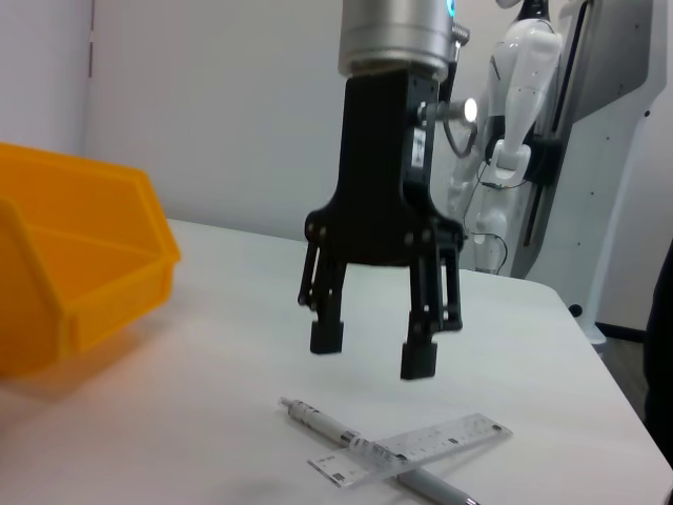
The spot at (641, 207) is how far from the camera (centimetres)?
258.8 cm.
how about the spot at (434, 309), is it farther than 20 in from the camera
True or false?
False.
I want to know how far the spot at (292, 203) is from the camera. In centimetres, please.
83.7 cm.
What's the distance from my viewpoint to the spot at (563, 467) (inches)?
15.9 in.
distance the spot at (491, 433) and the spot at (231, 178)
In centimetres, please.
52.4 cm.
